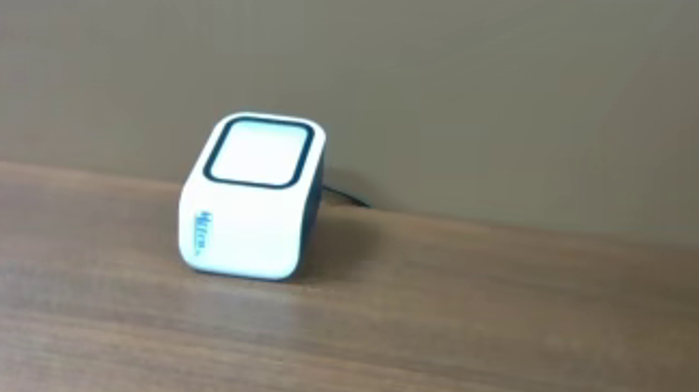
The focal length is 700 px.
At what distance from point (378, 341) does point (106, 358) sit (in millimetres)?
164

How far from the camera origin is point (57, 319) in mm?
457

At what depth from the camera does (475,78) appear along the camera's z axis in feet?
1.91

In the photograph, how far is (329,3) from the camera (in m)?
0.59

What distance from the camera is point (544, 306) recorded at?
497 mm

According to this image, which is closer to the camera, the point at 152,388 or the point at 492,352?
the point at 152,388

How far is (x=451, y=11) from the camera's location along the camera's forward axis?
0.57 meters

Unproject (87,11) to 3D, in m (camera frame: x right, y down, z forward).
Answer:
(-0.223, -0.158, 0.634)

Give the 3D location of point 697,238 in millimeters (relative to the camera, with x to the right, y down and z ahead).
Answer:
(309, 37, 592)

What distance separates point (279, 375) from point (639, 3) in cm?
39.0

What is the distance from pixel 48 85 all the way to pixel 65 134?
47 millimetres

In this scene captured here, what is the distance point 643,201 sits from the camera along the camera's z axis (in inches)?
23.25

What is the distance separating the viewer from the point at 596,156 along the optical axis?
585mm

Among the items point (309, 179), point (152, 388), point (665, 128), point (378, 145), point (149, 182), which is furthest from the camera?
point (149, 182)

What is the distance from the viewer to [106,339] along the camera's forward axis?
1.446 ft

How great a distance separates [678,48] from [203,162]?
380mm

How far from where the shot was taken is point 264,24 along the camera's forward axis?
0.60 metres

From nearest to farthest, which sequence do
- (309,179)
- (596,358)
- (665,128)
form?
(596,358) < (309,179) < (665,128)

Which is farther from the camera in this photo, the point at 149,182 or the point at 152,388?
the point at 149,182

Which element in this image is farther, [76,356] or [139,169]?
[139,169]

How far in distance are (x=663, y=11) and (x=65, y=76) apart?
1.695 feet

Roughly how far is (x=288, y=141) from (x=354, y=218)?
0.350 feet

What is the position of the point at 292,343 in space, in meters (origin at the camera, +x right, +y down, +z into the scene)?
(-0.035, 0.093, 0.443)
